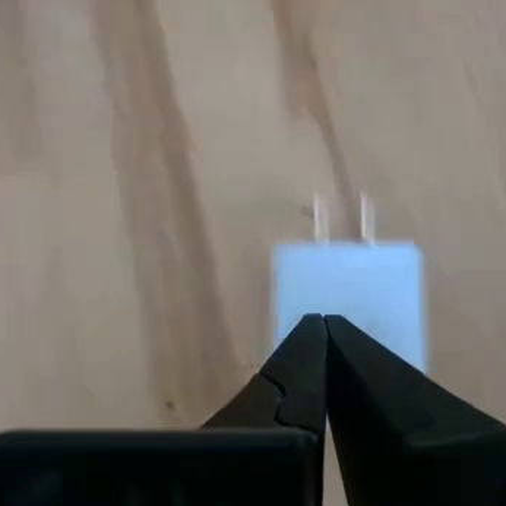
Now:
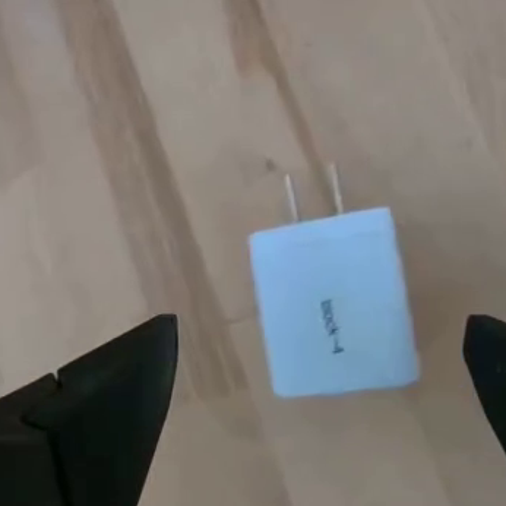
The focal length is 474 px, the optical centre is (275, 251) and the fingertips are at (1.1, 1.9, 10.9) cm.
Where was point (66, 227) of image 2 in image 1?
[62, 237]
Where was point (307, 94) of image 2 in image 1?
[351, 141]
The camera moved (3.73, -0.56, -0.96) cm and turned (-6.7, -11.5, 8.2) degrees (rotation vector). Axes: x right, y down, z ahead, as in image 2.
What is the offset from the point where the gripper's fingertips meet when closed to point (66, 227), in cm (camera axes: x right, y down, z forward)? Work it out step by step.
Same point in image 1: (62, 237)
Lens distortion: small
Corrected for the turn = (62, 237) rotated by (6.7, 11.5, -8.2) degrees = (163, 206)
Disparity in x = 163 - 66 = 97 px
Pixels from centre = 163 - 275 = -112 px
Depth = (focal length · move right - pixels from centre · move ahead) / disparity = (474 · 3.73 - (-112) · (-0.96)) / 97 = (1768.02 - 107.52) / 97 = 1660.5 / 97 = 17.1 cm
Right of the camera = (x - centre x) · depth / focal length = (66 - 275) · 17.1 / 474 = -7.5 cm
Down from the camera = (y - centre y) · depth / focal length = (227 - 251) · 17.1 / 474 = -0.9 cm
From the fingertips = (right, down, depth) - fingertips = (-7.5, -0.9, 17.1) - (1.1, 1.9, 10.9) = (-8.6, -2.8, 6.2) cm
Between the fingers? no
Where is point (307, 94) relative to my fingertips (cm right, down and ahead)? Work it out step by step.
Same point in image 1: (351, 141)
Lens distortion: small
Corrected for the turn = (351, 141) rotated by (6.7, 11.5, -8.2) degrees = (435, 55)
Disparity in x = 435 - 307 = 128 px
Pixels from centre = 435 - 275 = 160 px
Depth = (focal length · move right - pixels from centre · move ahead) / disparity = (474 · 3.73 - 160 · (-0.96)) / 128 = (1768.02 - (-153.6)) / 128 = 1921.62 / 128 = 15.0 cm
Right of the camera = (x - centre x) · depth / focal length = (307 - 275) · 15.0 / 474 = 1.0 cm
Down from the camera = (y - centre y) · depth / focal length = (94 - 251) · 15.0 / 474 = -5.0 cm
From the fingertips = (right, down, depth) - fingertips = (1.0, -5.0, 15.0) - (1.1, 1.9, 10.9) = (-0.1, -6.9, 4.1) cm
Between the fingers? no
